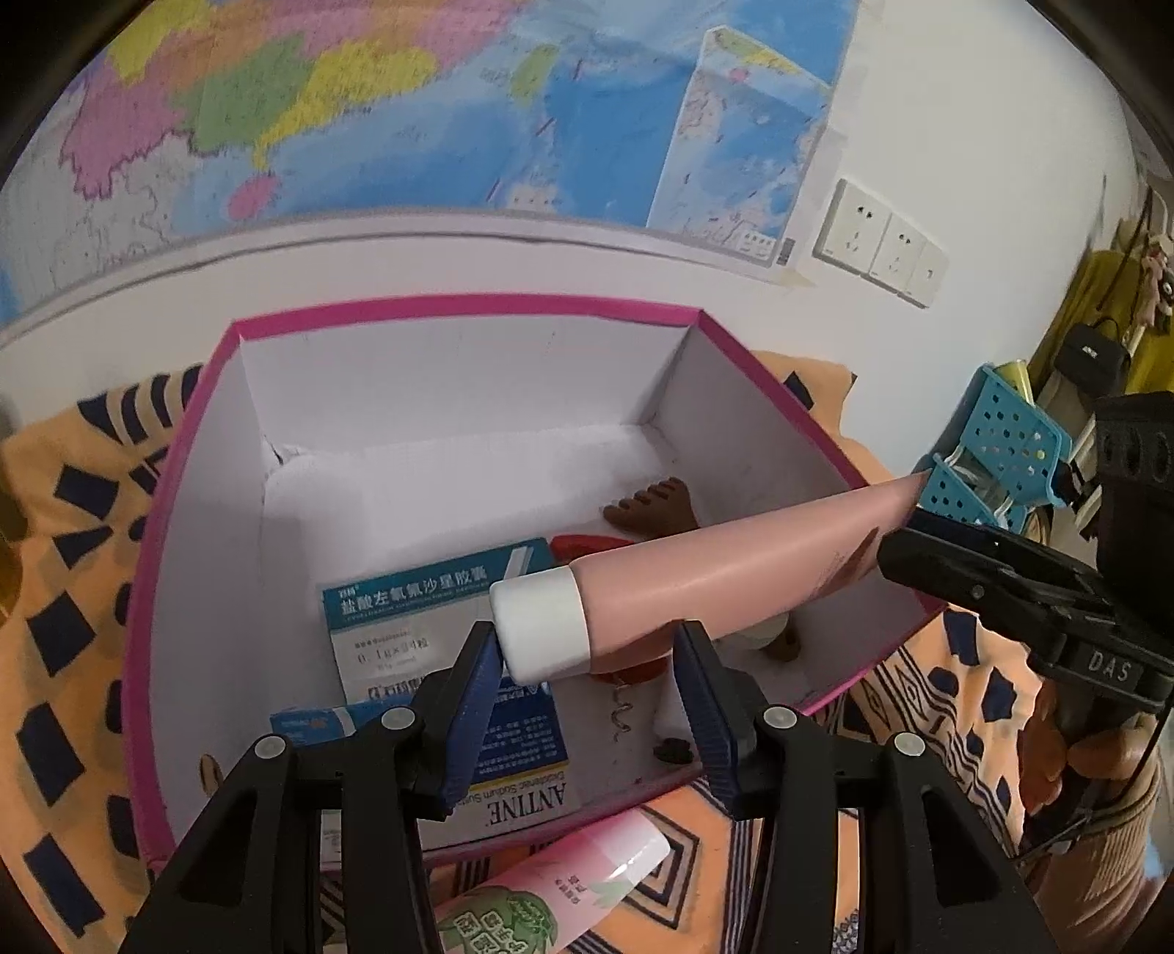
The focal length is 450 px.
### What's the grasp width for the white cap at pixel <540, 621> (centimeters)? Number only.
2.3

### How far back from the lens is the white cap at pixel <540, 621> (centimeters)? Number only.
11.1

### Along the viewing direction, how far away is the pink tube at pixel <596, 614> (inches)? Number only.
4.5

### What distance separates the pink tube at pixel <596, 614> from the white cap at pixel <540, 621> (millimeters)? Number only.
15

